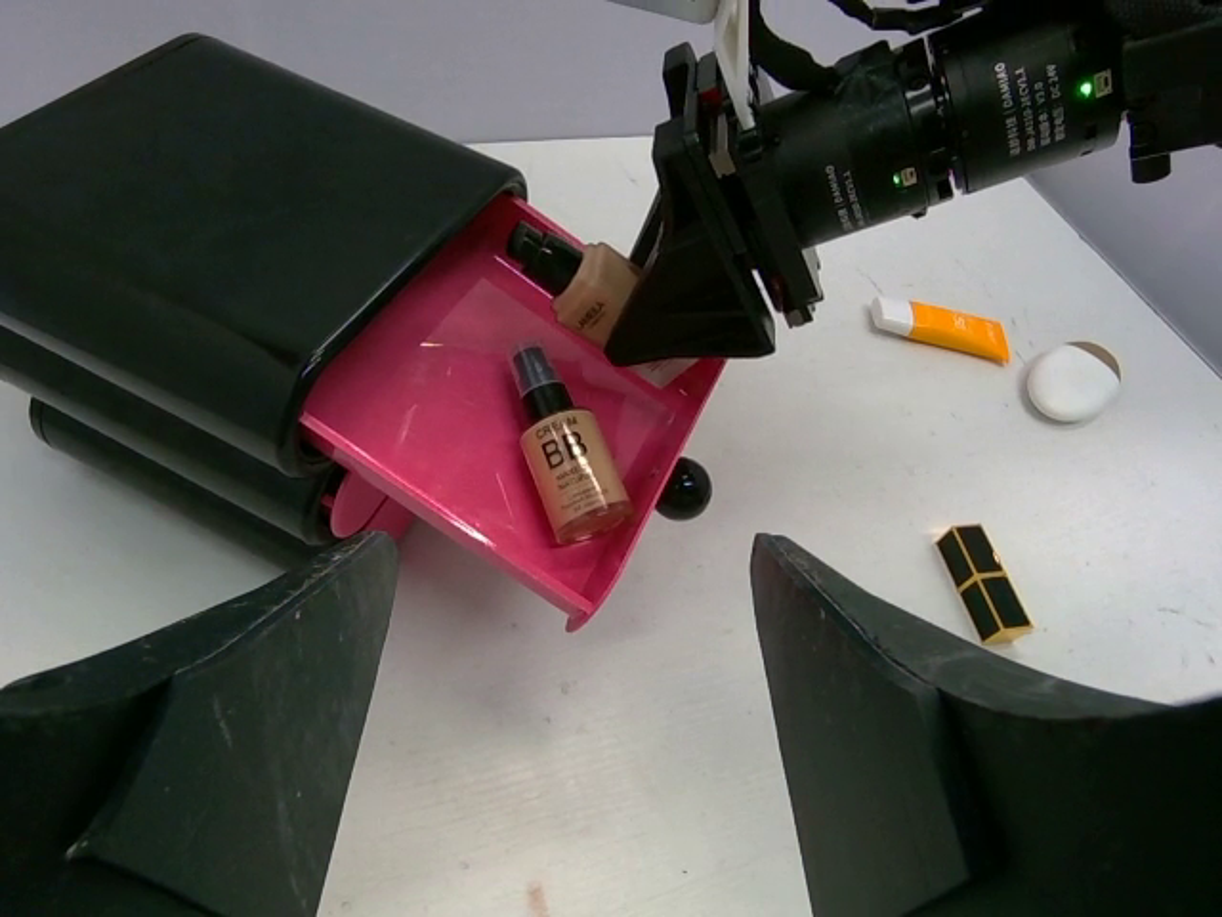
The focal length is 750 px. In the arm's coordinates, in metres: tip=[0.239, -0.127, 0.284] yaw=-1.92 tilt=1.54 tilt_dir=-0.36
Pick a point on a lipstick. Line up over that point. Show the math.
Lipstick: at (982, 581)
Spot straight below the gripper: (484, 833)
Error right in the image ≈ 0.294 m
Error up in the image ≈ 0.149 m
Image right, in the arm's axes = (cos(yaw), sin(yaw)) = (cos(-1.92), sin(-1.92)) = (-0.342, -0.940)
Image up, in the arm's axes = (-sin(yaw), cos(yaw)) = (0.940, -0.342)
Move = error right * image right + error up * image up = 0.294 * (-0.342, -0.940) + 0.149 * (0.940, -0.342) = (0.040, -0.327) m
New position = tip + move = (0.239, -0.127) + (0.040, -0.327) = (0.279, -0.454) m
Distance to move = sqrt(0.040^2 + (-0.327)^2) = 0.329 m
Already lined up (within 0.02 m)? 0.329 >= 0.02, so no
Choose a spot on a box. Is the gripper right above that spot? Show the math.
Box: at (210, 211)
Spot straight below the gripper: (484, 833)
Error right in the image ≈ -0.147 m
Error up in the image ≈ 0.199 m
Image right, in the arm's axes = (cos(yaw), sin(yaw)) = (cos(-1.92), sin(-1.92)) = (-0.342, -0.940)
Image up, in the arm's axes = (-sin(yaw), cos(yaw)) = (0.940, -0.342)
Move = error right * image right + error up * image up = -0.147 * (-0.342, -0.940) + 0.199 * (0.940, -0.342) = (0.237, 0.070) m
New position = tip + move = (0.239, -0.127) + (0.237, 0.070) = (0.476, -0.057) m
Distance to move = sqrt(0.237^2 + 0.070^2) = 0.247 m
Lined up (within 0.02 m)? 0.247 >= 0.02, so no
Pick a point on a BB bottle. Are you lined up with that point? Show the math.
BB bottle: at (569, 465)
Spot straight below the gripper: (484, 833)
Error right in the image ≈ 0.016 m
Error up in the image ≈ 0.119 m
Image right, in the arm's axes = (cos(yaw), sin(yaw)) = (cos(-1.92), sin(-1.92)) = (-0.342, -0.940)
Image up, in the arm's axes = (-sin(yaw), cos(yaw)) = (0.940, -0.342)
Move = error right * image right + error up * image up = 0.016 * (-0.342, -0.940) + 0.119 * (0.940, -0.342) = (0.106, -0.056) m
New position = tip + move = (0.239, -0.127) + (0.106, -0.056) = (0.345, -0.183) m
Distance to move = sqrt(0.106^2 + (-0.056)^2) = 0.120 m
Lined up (within 0.02 m)? 0.120 >= 0.02, so no
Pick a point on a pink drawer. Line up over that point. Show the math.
Pink drawer: at (421, 363)
Spot straight below the gripper: (484, 833)
Error right in the image ≈ -0.055 m
Error up in the image ≈ 0.171 m
Image right, in the arm's axes = (cos(yaw), sin(yaw)) = (cos(-1.92), sin(-1.92)) = (-0.342, -0.940)
Image up, in the arm's axes = (-sin(yaw), cos(yaw)) = (0.940, -0.342)
Move = error right * image right + error up * image up = -0.055 * (-0.342, -0.940) + 0.171 * (0.940, -0.342) = (0.180, -0.007) m
New position = tip + move = (0.239, -0.127) + (0.180, -0.007) = (0.419, -0.134) m
Distance to move = sqrt(0.180^2 + (-0.007)^2) = 0.180 m
Already lined up (within 0.02 m)? 0.180 >= 0.02, so no
